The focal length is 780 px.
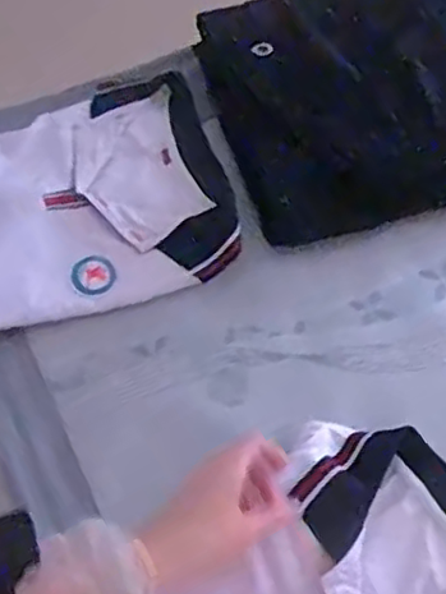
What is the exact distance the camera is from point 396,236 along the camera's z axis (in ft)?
2.649

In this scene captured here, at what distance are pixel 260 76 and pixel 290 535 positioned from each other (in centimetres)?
48.5

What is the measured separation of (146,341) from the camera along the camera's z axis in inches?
29.64

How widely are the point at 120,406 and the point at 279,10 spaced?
47.1cm

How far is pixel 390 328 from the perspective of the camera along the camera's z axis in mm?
759

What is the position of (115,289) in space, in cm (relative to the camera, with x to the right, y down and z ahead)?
(-10.4, -0.7, 76.7)

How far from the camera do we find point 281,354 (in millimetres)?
743

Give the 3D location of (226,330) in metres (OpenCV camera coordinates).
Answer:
(0.004, 0.032, 0.754)

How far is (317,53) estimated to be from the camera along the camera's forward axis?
2.787ft

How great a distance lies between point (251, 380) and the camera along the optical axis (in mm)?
736

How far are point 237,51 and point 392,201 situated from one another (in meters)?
0.237

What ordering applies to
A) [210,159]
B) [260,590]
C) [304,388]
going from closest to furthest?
1. [260,590]
2. [304,388]
3. [210,159]

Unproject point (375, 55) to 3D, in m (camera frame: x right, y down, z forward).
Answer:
(0.166, -0.264, 0.855)

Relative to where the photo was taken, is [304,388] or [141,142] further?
[141,142]

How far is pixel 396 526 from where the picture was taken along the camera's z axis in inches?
24.94

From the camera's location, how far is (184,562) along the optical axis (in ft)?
1.864

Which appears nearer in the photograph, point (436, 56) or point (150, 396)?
point (150, 396)

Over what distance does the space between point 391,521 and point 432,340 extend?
0.196 m

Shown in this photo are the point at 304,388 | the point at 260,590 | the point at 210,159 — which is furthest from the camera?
the point at 210,159

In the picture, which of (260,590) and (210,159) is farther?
(210,159)

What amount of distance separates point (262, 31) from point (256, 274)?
285mm

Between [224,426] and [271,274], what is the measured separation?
15.8 centimetres

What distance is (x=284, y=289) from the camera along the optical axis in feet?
2.518
